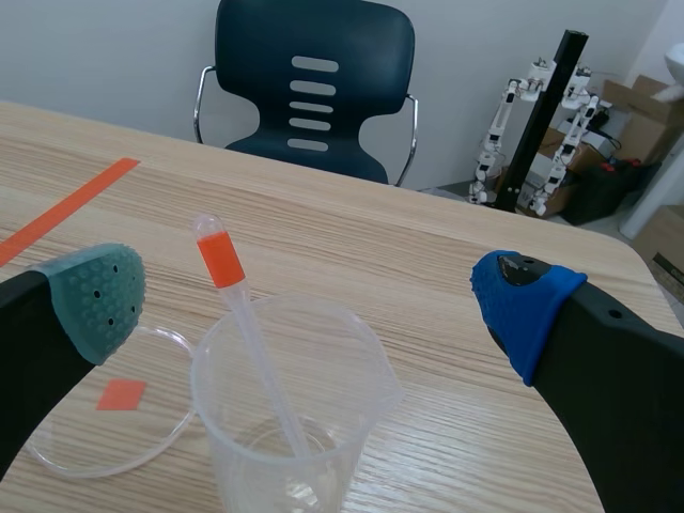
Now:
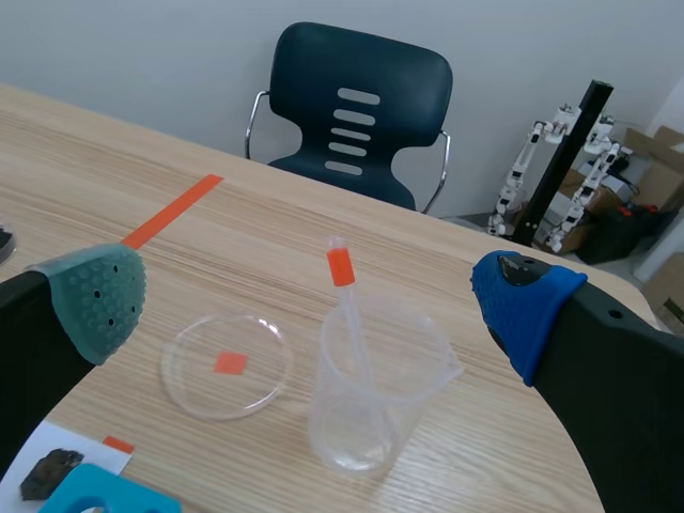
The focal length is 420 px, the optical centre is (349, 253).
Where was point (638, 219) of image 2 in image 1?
[622, 174]
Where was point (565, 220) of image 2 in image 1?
[548, 182]
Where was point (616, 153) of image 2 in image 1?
[595, 106]
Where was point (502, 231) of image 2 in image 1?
[484, 198]
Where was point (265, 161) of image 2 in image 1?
[221, 145]
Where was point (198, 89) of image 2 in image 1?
[139, 71]
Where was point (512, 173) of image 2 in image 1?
[489, 137]
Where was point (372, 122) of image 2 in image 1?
[333, 92]
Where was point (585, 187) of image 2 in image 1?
[565, 145]
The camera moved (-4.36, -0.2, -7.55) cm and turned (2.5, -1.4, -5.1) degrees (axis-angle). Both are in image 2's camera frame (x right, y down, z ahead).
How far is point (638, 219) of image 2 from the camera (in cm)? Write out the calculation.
Same point in image 1: (622, 174)
Lens distortion: small
Without the rotation = (622, 174) rotated by (-2.5, 1.4, 5.1) degrees = (640, 217)
Disparity in x = 640 - 638 = 2 px, too small to triangulate
Depth ≈ 202.0 cm
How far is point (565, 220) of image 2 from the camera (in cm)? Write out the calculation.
Same point in image 1: (548, 182)
Lens distortion: small
Without the rotation = (548, 182) rotated by (-2.5, 1.4, 5.1) degrees = (564, 218)
Disparity in y = 218 - 220 = -2 px, too small to triangulate
Depth ≈ 186.3 cm
